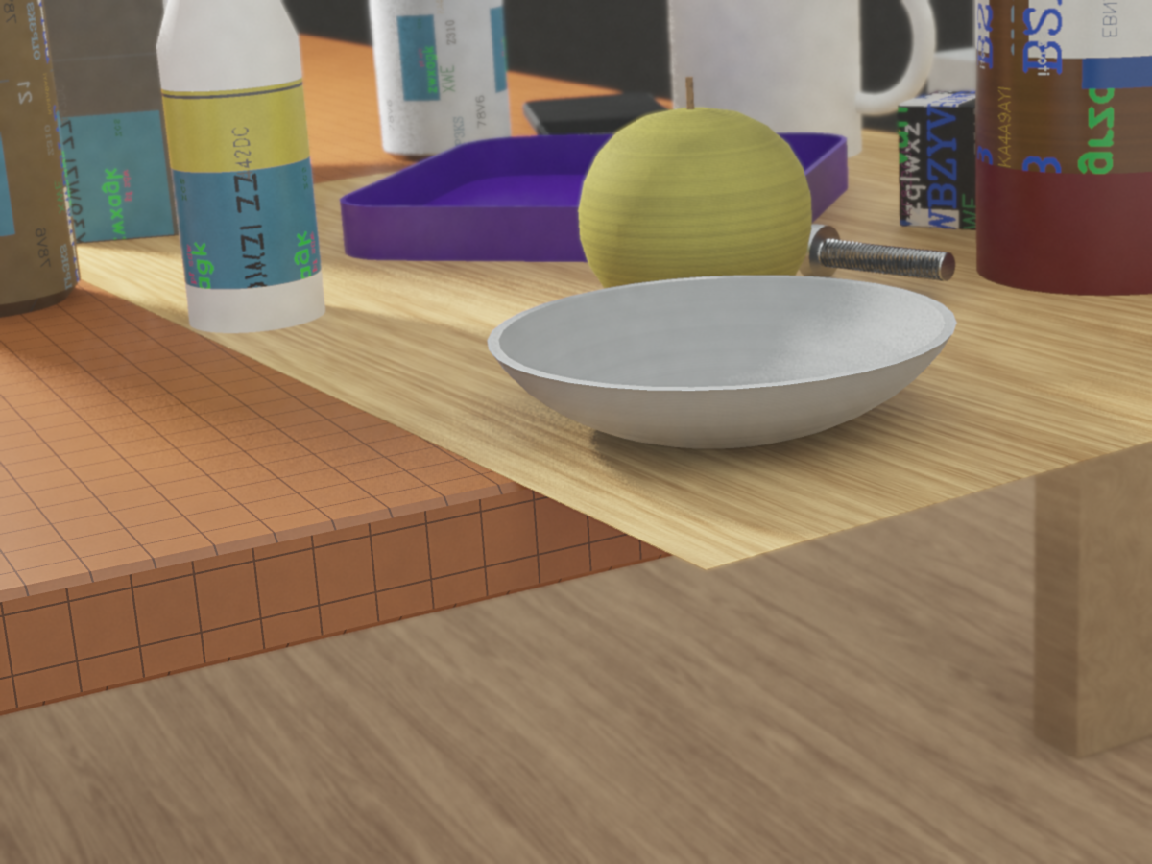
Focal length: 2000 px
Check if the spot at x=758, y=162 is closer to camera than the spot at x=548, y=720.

Yep.

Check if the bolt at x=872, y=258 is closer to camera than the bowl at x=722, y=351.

Nope.

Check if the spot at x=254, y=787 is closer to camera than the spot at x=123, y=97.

Nope.

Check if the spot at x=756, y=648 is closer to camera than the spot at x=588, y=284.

Nope.

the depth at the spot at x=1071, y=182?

Close to 25.2 in.

